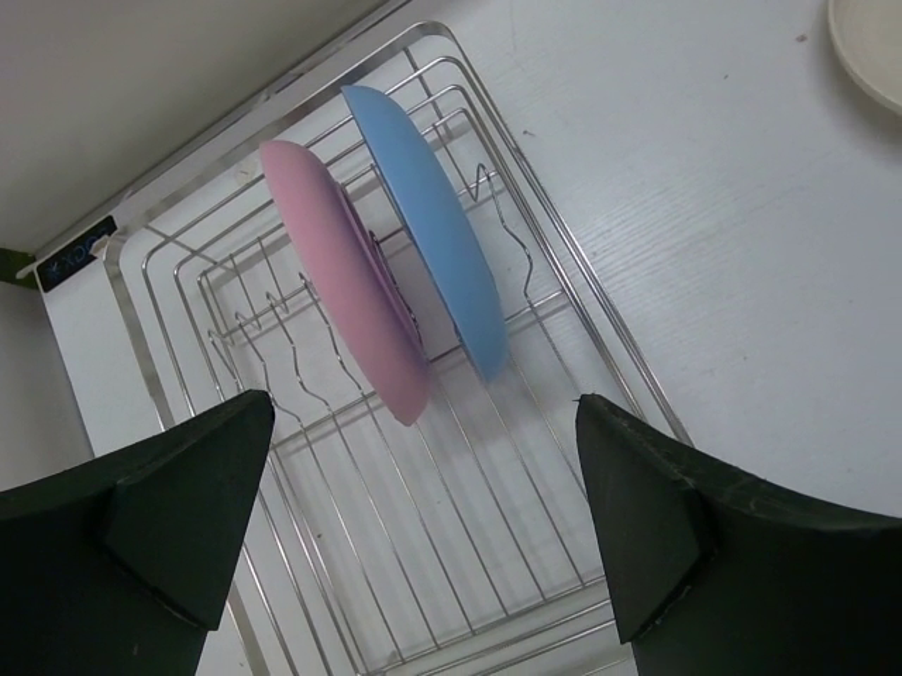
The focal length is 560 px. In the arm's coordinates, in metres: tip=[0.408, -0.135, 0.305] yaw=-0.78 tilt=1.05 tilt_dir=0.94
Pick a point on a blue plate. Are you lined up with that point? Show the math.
Blue plate: pixel (420, 189)
Where the gripper would land if it went straight down: (530, 416)
Gap right in the picture: about -0.028 m
Gap up in the picture: about 0.103 m
Picture right, in the arm's axes = (cos(yaw), sin(yaw)) = (cos(-0.78), sin(-0.78)) = (0.711, -0.703)
Picture up, in the arm's axes = (-sin(yaw), cos(yaw)) = (0.703, 0.711)
Move = gap right * picture right + gap up * picture up = -0.028 * (0.711, -0.703) + 0.103 * (0.703, 0.711) = (0.053, 0.093) m
New position = tip + move = (0.408, -0.135) + (0.053, 0.093) = (0.461, -0.042) m
Length of the move = sqrt(0.053^2 + 0.093^2) = 0.107 m
Lined up (within 0.02 m)? 0.107 >= 0.02, so no
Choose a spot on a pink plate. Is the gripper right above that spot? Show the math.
Pink plate: pixel (343, 261)
Where the gripper would land if it went straight down: (530, 416)
Gap right in the picture: about -0.070 m
Gap up in the picture: about 0.073 m
Picture right, in the arm's axes = (cos(yaw), sin(yaw)) = (cos(-0.78), sin(-0.78)) = (0.711, -0.703)
Picture up, in the arm's axes = (-sin(yaw), cos(yaw)) = (0.703, 0.711)
Move = gap right * picture right + gap up * picture up = -0.070 * (0.711, -0.703) + 0.073 * (0.703, 0.711) = (0.002, 0.101) m
New position = tip + move = (0.408, -0.135) + (0.002, 0.101) = (0.410, -0.034) m
Length of the move = sqrt(0.002^2 + 0.101^2) = 0.101 m
Lined up (within 0.02 m)? 0.101 >= 0.02, so no
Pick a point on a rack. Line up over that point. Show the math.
Rack: pixel (427, 549)
Where the gripper would land if it went straight down: (530, 416)
Gap right in the picture: about -0.084 m
Gap up in the picture: about -0.106 m
Picture right, in the arm's axes = (cos(yaw), sin(yaw)) = (cos(-0.78), sin(-0.78)) = (0.711, -0.703)
Picture up, in the arm's axes = (-sin(yaw), cos(yaw)) = (0.703, 0.711)
Move = gap right * picture right + gap up * picture up = -0.084 * (0.711, -0.703) + (-0.106) * (0.703, 0.711) = (-0.134, -0.016) m
New position = tip + move = (0.408, -0.135) + (-0.134, -0.016) = (0.274, -0.151) m
Length of the move = sqrt((-0.134)^2 + (-0.016)^2) = 0.135 m
Lined up already (within 0.02 m)? 0.135 >= 0.02, so no
